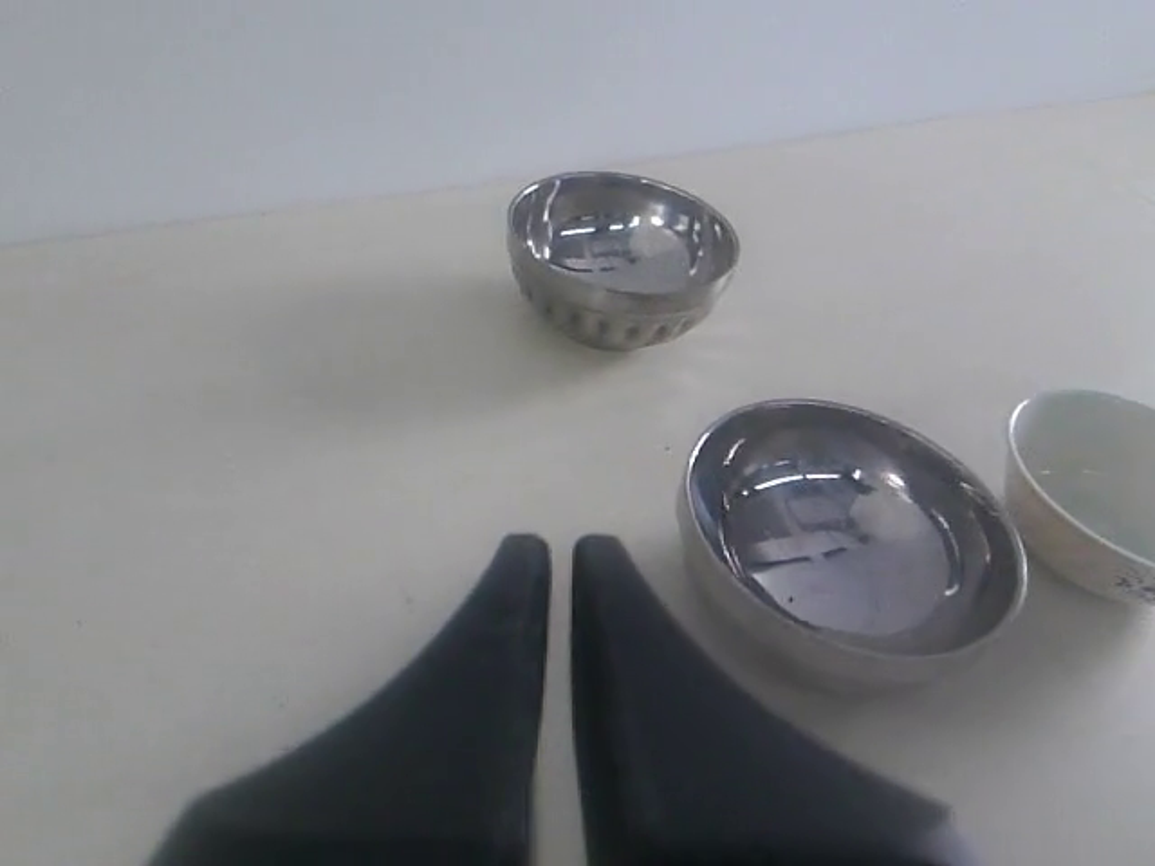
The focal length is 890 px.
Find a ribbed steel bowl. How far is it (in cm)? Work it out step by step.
Location: (621, 257)
Edge pixels: (509, 261), (737, 261)
Apparent size = 737 - 509 = 228 px
Real size: about 13.8 cm
Depth = focal length * real size / apparent size = 890 * 13.8 / 228 = 53.9 cm
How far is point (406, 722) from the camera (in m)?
0.07
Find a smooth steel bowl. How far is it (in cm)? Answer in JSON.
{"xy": [850, 536], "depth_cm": 42.0}
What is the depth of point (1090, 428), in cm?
48.7
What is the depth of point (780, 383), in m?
0.54
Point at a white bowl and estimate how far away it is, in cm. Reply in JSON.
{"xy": [1090, 489], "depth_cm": 48.6}
